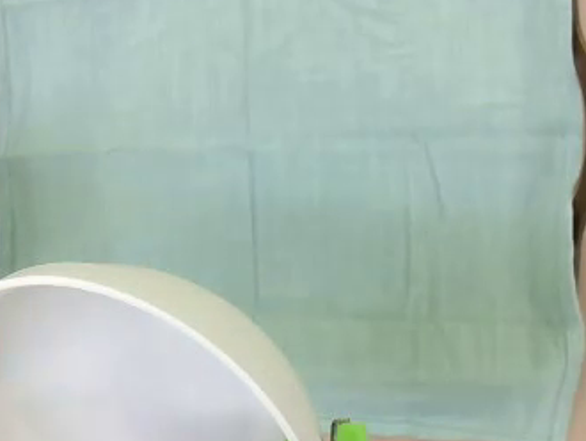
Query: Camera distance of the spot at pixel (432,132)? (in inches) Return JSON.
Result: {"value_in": 14.6}
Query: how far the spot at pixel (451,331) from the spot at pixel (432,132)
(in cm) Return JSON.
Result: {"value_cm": 12.0}
